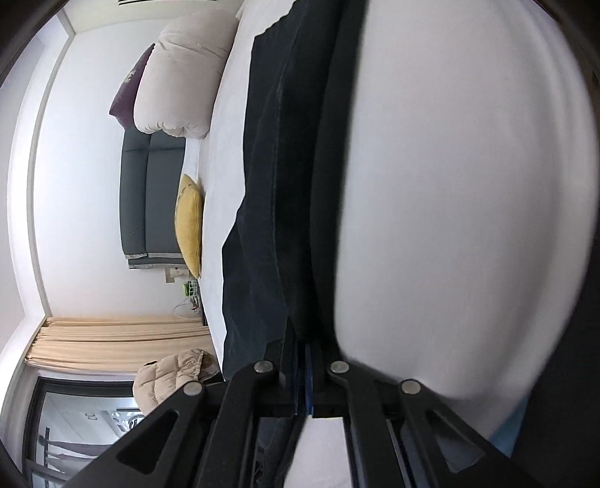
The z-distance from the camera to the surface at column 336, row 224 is 0.106 m.
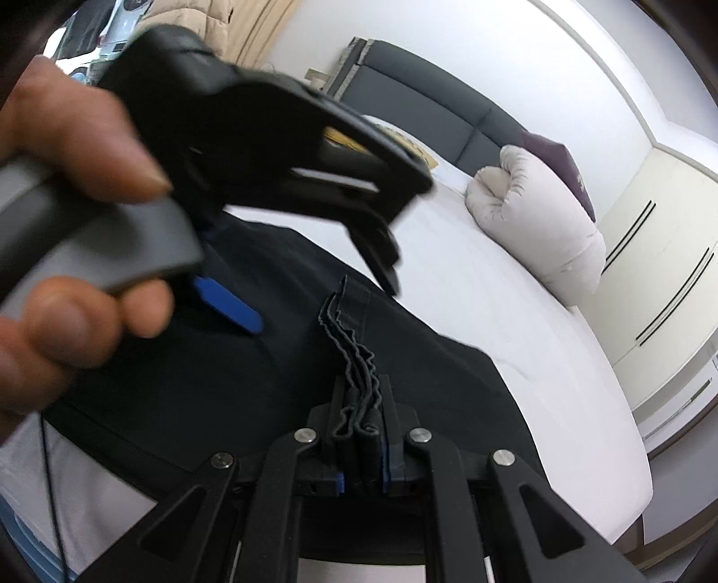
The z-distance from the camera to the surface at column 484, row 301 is 0.516 m.
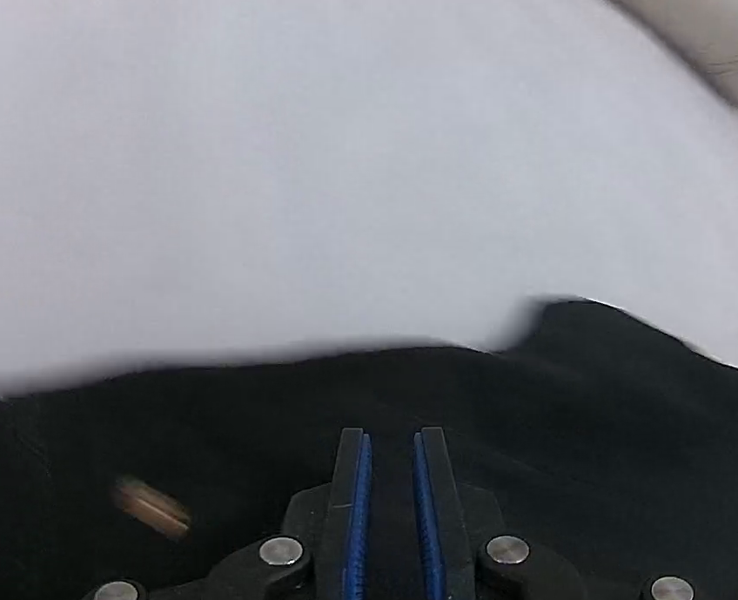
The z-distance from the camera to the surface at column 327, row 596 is 0.068 m.
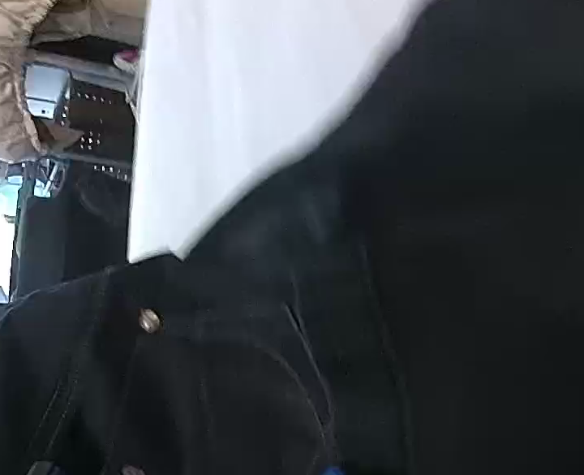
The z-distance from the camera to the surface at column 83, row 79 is 1.438 m.
